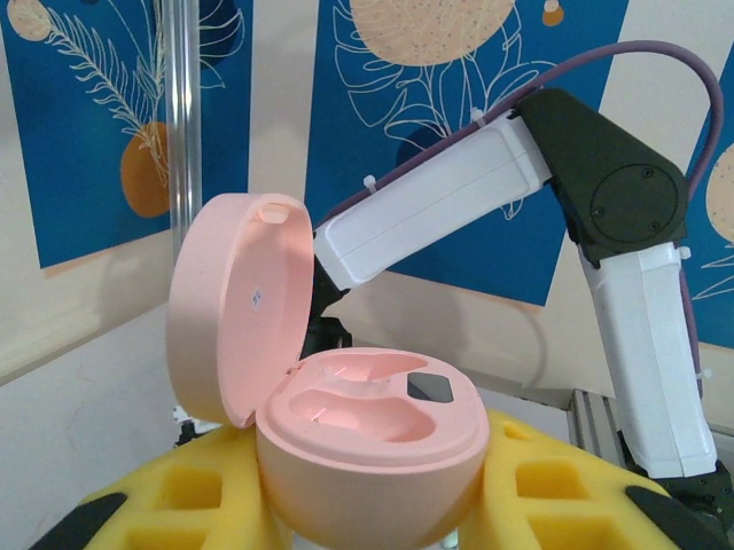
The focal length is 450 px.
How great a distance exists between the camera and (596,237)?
0.30 meters

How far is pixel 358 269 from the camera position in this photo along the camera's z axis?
0.35 m

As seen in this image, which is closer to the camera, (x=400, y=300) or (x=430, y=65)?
(x=430, y=65)

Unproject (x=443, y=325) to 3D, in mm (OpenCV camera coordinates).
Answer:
(126, 90, 760)

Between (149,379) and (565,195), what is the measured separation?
573 mm

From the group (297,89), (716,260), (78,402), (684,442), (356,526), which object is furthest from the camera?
(297,89)

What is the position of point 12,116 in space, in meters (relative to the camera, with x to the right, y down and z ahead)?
(-0.429, -0.188, 0.538)

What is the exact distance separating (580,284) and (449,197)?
0.43 m

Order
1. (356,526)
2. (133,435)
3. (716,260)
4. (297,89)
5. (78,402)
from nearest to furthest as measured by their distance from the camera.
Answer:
(356,526)
(133,435)
(78,402)
(716,260)
(297,89)

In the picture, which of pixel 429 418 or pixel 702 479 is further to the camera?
pixel 702 479

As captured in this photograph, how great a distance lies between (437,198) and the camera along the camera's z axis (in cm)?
32.8

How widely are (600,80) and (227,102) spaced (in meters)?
0.58

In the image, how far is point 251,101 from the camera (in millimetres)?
755

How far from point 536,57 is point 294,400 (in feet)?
2.17

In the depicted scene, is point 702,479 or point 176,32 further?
point 176,32

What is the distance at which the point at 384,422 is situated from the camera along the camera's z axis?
2.91 inches

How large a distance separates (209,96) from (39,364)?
1.632 ft

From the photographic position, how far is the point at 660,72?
0.57 metres

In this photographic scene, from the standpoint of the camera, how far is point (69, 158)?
619 mm

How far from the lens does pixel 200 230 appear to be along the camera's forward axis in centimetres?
6.6

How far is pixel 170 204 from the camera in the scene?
2.713ft

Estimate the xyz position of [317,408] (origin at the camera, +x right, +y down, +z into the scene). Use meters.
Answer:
(-0.009, 0.023, 0.077)

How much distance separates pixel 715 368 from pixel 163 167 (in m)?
0.93
